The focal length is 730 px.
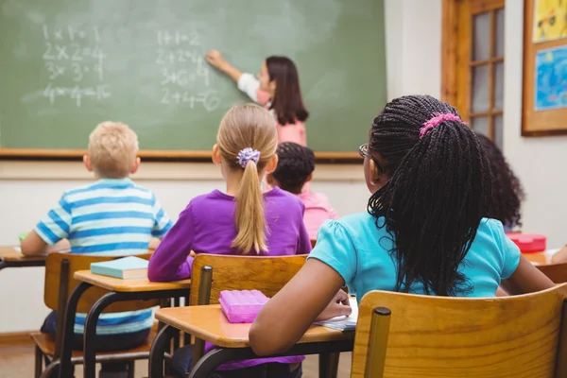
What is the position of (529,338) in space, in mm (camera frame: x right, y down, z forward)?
(396, 241, 1183)

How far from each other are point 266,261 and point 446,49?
12.1ft

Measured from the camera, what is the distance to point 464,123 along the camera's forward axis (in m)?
1.35

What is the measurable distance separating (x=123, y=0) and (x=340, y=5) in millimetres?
1477

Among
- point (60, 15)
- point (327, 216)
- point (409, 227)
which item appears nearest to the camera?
point (409, 227)

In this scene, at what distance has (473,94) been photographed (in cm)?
486

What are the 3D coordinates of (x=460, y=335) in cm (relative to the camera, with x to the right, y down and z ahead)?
(27, 22, 112)

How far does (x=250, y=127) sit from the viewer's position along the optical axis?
2215 millimetres

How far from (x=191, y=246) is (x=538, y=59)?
2655 mm

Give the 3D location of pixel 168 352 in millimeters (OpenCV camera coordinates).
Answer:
(-458, 654, 2928)

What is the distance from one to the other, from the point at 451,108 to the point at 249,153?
2.90 feet

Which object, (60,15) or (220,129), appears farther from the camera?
(60,15)

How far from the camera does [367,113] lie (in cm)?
505

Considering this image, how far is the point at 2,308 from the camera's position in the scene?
4254 mm

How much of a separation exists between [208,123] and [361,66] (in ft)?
3.83

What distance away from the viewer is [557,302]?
1208mm

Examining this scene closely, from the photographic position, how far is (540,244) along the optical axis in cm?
283

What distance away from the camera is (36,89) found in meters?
4.18

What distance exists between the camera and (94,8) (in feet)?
14.1

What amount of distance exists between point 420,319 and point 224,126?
1.27 metres

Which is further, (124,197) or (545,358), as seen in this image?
(124,197)

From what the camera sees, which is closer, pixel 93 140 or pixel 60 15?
pixel 93 140

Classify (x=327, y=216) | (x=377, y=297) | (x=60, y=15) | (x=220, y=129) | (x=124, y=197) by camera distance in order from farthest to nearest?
1. (x=60, y=15)
2. (x=327, y=216)
3. (x=124, y=197)
4. (x=220, y=129)
5. (x=377, y=297)
